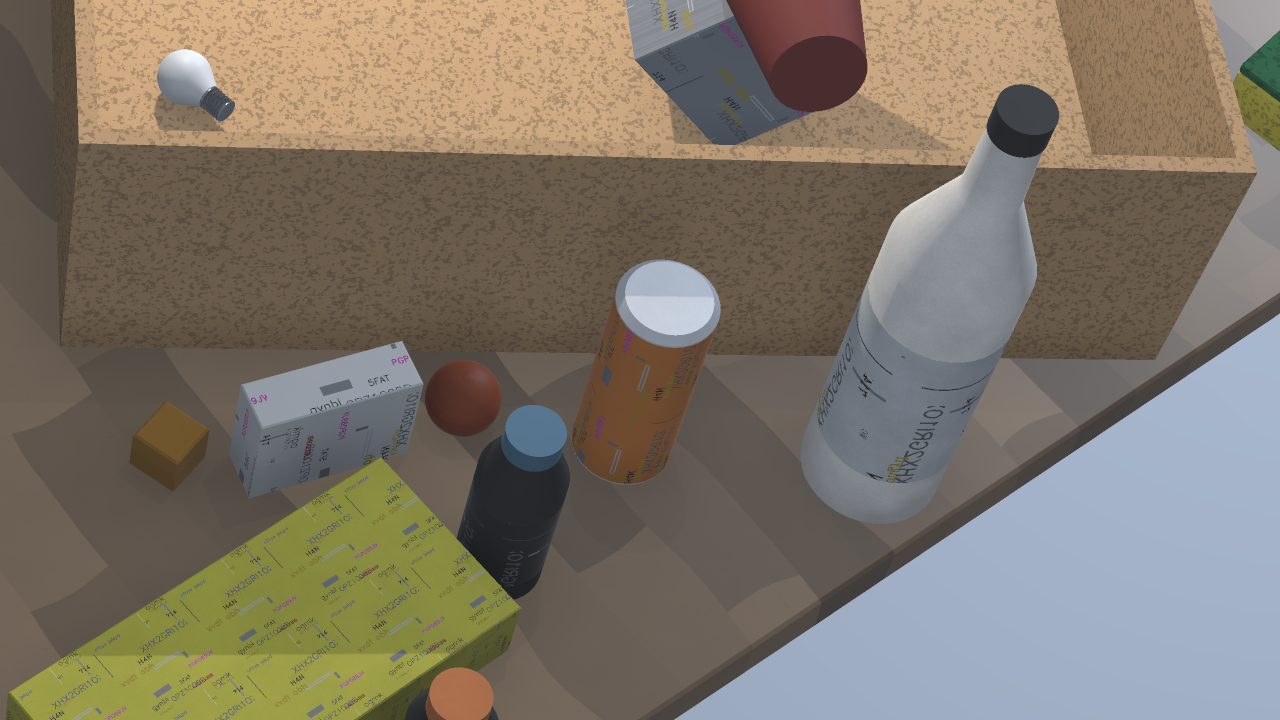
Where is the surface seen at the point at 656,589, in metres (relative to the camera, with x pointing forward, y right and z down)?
(1.745, 0.008, 0.117)

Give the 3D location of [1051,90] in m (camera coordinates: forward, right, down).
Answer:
(1.990, 0.240, -0.157)

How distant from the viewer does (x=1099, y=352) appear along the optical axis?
1.880 metres

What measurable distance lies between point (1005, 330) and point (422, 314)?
311 mm

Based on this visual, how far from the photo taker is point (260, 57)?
189.1 cm

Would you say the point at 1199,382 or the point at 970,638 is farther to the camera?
the point at 1199,382

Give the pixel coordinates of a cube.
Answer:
[169,446]

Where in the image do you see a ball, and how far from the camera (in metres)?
[463,398], 1.745 metres

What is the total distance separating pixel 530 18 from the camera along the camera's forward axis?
1.945 metres

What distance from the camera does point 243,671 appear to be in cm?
162.3

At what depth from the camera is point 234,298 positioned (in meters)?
1.743

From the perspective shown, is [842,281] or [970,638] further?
[970,638]

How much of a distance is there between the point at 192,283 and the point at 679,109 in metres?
0.335

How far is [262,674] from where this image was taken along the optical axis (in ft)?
5.329

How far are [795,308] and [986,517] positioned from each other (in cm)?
114.2

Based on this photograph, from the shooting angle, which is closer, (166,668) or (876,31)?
(166,668)

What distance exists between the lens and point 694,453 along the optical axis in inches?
70.78

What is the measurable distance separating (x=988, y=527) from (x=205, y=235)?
1338mm

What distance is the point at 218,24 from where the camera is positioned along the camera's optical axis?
1.899 m
